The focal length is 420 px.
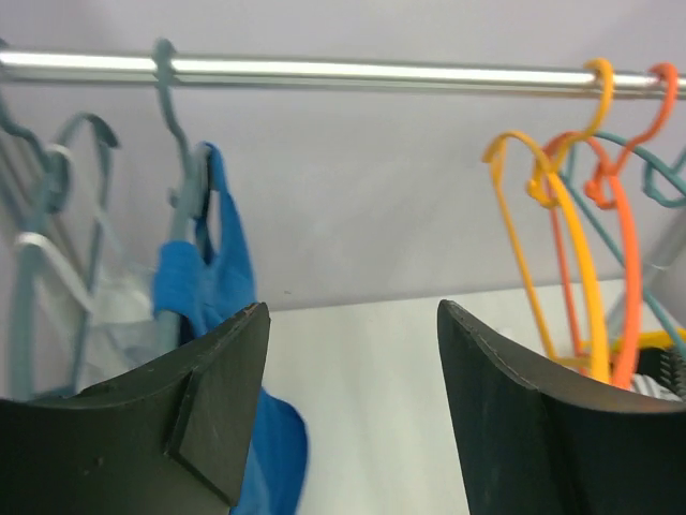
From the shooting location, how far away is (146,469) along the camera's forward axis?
0.065m

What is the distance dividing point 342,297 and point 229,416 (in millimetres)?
743

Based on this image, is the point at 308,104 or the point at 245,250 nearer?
the point at 245,250

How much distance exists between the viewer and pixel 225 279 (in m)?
0.356

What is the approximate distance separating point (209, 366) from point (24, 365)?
188mm

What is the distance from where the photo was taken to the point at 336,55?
1.725 ft

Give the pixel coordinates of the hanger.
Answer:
(184, 188)

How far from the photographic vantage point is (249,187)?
639 millimetres

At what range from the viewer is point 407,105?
59.8 centimetres

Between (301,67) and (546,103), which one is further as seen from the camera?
(546,103)

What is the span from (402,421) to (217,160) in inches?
20.09

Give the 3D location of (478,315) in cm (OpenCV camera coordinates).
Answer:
(26.8, 11.9, 86.0)

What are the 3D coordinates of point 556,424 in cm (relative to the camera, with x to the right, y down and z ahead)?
(3.1, 2.4, 6.1)

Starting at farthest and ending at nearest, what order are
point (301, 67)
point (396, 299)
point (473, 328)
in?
point (396, 299), point (301, 67), point (473, 328)

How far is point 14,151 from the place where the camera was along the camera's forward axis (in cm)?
27.5

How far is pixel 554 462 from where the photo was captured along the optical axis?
0.062 m

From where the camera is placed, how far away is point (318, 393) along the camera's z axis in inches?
27.61

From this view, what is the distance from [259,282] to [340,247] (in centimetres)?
16.4

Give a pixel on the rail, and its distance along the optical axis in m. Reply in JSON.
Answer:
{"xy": [354, 72], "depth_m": 0.263}
